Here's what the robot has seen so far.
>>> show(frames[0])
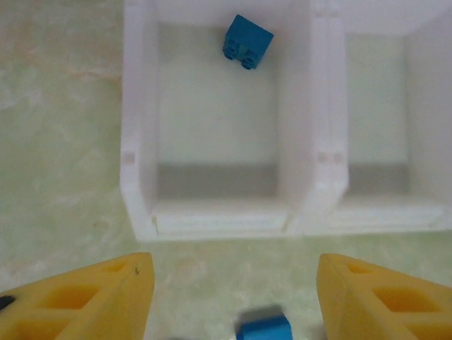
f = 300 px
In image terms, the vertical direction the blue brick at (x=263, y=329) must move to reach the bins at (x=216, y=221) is up.
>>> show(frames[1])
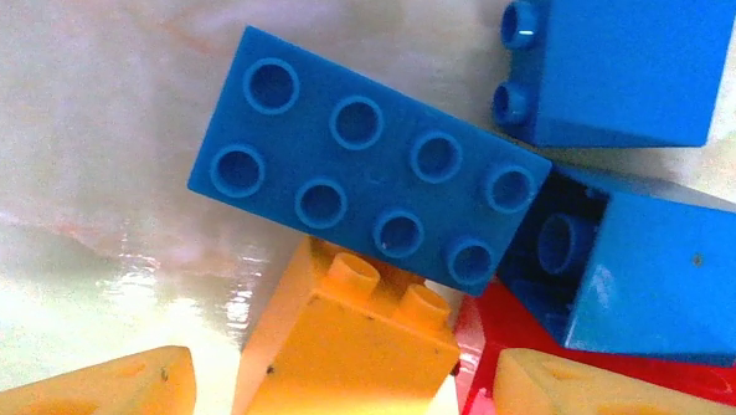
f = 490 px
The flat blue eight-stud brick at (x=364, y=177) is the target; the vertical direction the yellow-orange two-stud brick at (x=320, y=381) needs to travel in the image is up.
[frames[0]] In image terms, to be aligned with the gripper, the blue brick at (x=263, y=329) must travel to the left.
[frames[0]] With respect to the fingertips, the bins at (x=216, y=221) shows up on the left side of the frame.
